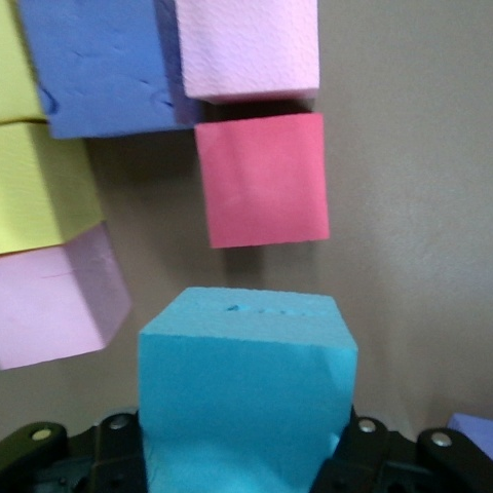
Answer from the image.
Q1. I need to know which of the blue block at [109, 74] and the cyan matte cube at [247, 372] is farther from the camera.
A1. The blue block.

Q2. will need to grip the pink block at [262, 163], how wide is it
A2. 2.2 inches.

Q3. Quick check: how far is the blue block at [109, 74] from the yellow block at [21, 185]?
A3. 2.6 inches.

Q4. depth of the pink block at [262, 163]
A4. 7.2 inches.

